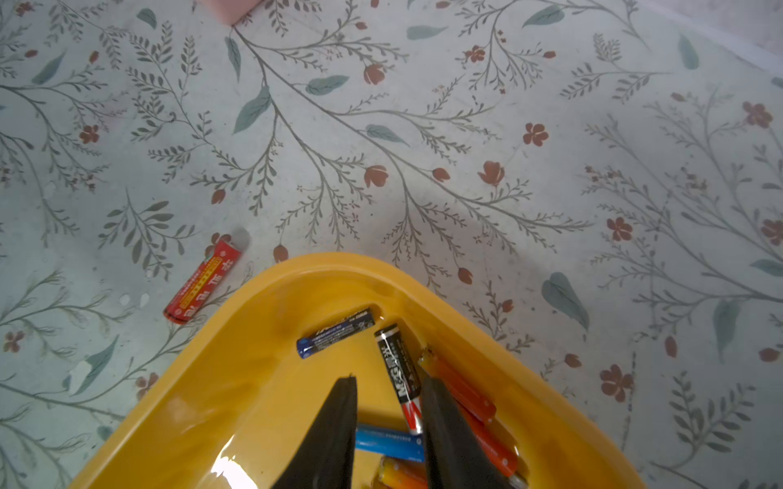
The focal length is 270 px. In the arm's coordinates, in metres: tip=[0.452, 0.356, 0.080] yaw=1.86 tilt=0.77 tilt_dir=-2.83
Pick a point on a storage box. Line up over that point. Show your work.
Storage box: at (237, 380)
Spot straight below the gripper: (391, 376)
Gap right in the image: about -0.072 m
Gap up in the image: about -0.001 m
Image right, in the arm's axes = (cos(yaw), sin(yaw)) = (cos(1.86), sin(1.86)) = (-0.285, 0.958)
Image up, in the arm's axes = (-sin(yaw), cos(yaw)) = (-0.958, -0.285)
Move = gap right * image right + gap up * image up = -0.072 * (-0.285, 0.958) + (-0.001) * (-0.958, -0.285) = (0.021, -0.069) m
Goal = tip + move = (0.452, 0.356) + (0.021, -0.069) = (0.473, 0.287) m
Distance to move = sqrt(0.021^2 + (-0.069)^2) = 0.072 m
Lined up to begin with (within 0.02 m)? 0.072 >= 0.02, so no
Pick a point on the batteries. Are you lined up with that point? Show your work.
Batteries: at (463, 390)
Spot straight below the gripper: (391, 376)
Gap right in the image: about 0.037 m
Gap up in the image: about -0.007 m
Image right, in the arm's axes = (cos(yaw), sin(yaw)) = (cos(1.86), sin(1.86)) = (-0.285, 0.958)
Image up, in the arm's axes = (-sin(yaw), cos(yaw)) = (-0.958, -0.285)
Move = gap right * image right + gap up * image up = 0.037 * (-0.285, 0.958) + (-0.007) * (-0.958, -0.285) = (-0.004, 0.037) m
Goal = tip + move = (0.452, 0.356) + (-0.004, 0.037) = (0.448, 0.393) m
Distance to move = sqrt((-0.004)^2 + 0.037^2) = 0.037 m
Lined up (within 0.02 m)? 0.037 >= 0.02, so no
